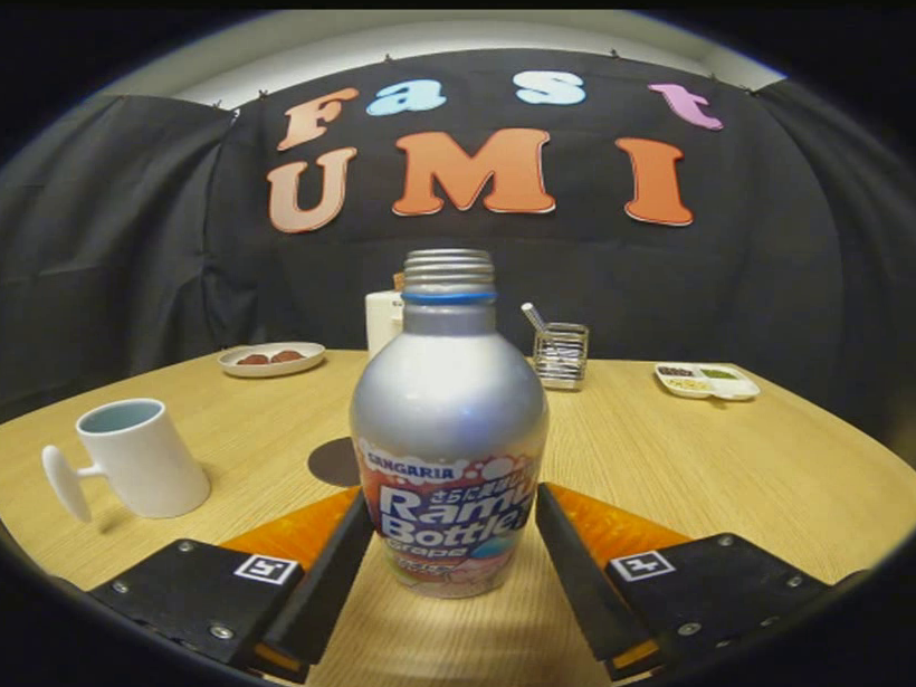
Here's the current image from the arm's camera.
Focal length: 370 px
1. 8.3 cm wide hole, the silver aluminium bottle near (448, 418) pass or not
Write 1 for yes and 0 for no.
1
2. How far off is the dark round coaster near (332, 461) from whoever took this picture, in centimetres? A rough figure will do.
Close to 28 cm.
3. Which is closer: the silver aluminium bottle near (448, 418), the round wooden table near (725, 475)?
That would be the silver aluminium bottle.
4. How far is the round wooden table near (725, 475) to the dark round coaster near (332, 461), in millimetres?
About 329 mm apart.
